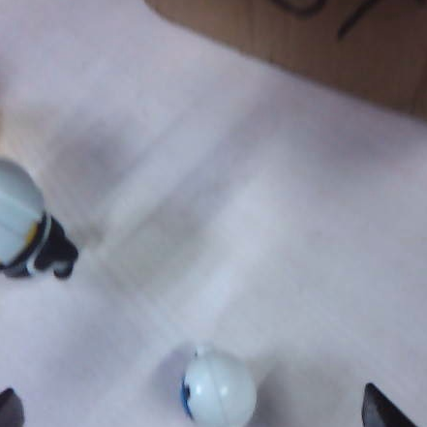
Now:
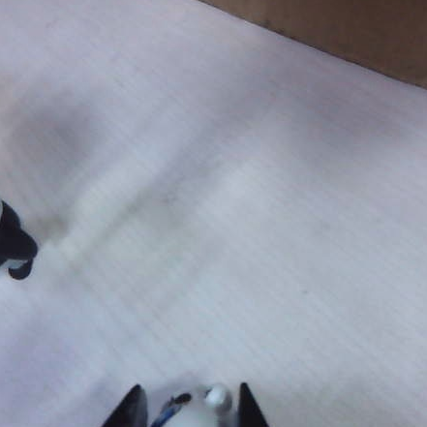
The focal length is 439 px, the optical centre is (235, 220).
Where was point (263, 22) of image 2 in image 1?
[268, 61]
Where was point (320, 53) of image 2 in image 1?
[316, 86]
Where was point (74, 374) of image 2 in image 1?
[107, 357]
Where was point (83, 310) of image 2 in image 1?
[115, 304]
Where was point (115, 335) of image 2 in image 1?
[142, 325]
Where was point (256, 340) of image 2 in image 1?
[258, 329]
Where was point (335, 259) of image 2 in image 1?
[326, 262]
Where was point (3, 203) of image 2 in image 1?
[51, 217]
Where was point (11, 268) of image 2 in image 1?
[56, 270]
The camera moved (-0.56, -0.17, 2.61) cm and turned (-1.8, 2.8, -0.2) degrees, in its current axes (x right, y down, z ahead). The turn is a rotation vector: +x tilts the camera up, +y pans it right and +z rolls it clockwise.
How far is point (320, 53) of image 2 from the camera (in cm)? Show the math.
In image 1: (316, 86)
Lens distortion: small
Without the rotation = (316, 86) rotated by (1.8, -2.8, 0.2) degrees = (295, 72)
Parallax in x = 295 - 320 = -25 px
Pixels from centre = 295 - 235 = 60 px
Depth = (focal length * move right - pixels from centre * move ahead) / parallax = (439 * (-0.56) - 60 * 2.61) / (-25) = (-245.84 - 156.6) / (-25) = -402.44 / (-25) = 16.1 cm
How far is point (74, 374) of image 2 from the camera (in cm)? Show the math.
In image 1: (107, 357)
Lens distortion: small
Without the rotation = (107, 357) rotated by (1.8, -2.8, 0.2) degrees = (84, 344)
Parallax in y = 344 - 374 = -30 px
Pixels from centre = 344 - 220 = 124 px
Depth = (focal length * move down - pixels from centre * move ahead) / parallax = (439 * (-0.17) - 124 * 2.61) / (-30) = (-74.63 - 323.64) / (-30) = -398.27 / (-30) = 13.3 cm
